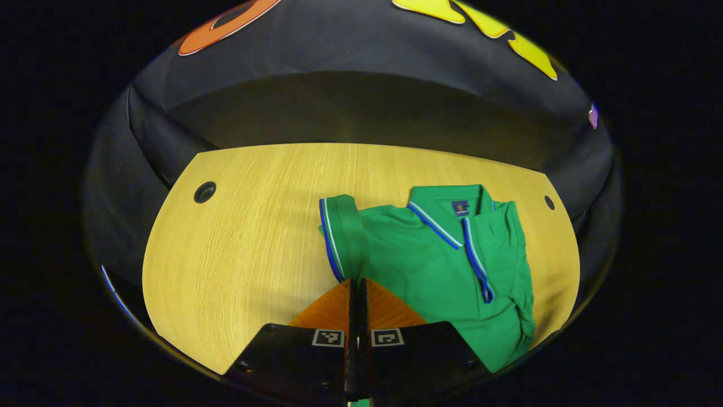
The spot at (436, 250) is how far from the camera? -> approximately 0.217 meters
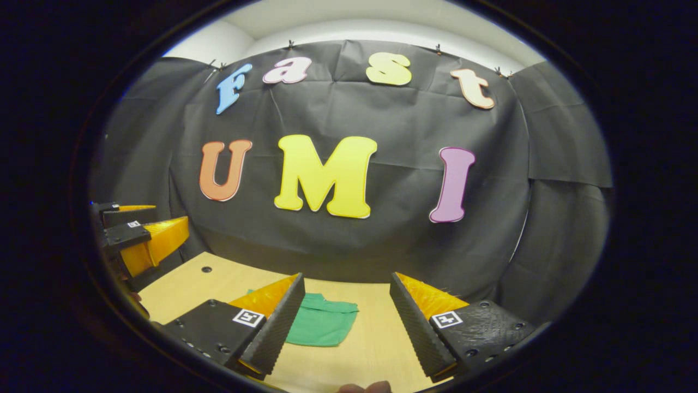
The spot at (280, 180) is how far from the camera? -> approximately 0.606 meters
